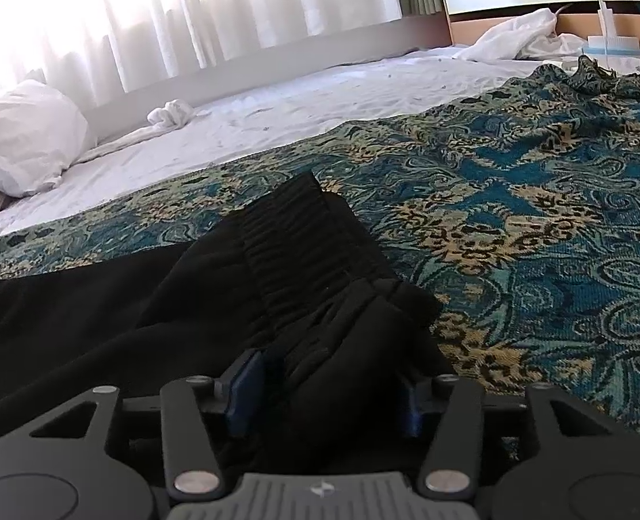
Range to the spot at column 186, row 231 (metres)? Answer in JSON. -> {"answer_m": 0.36}
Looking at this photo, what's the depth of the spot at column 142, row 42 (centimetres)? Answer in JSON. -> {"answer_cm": 137}
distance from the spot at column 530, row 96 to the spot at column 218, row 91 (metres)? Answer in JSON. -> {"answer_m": 1.29}
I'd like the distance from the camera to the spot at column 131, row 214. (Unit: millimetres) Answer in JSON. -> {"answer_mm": 454}
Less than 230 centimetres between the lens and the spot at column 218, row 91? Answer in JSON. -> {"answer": true}
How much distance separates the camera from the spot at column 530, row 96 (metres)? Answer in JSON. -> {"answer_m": 0.47}
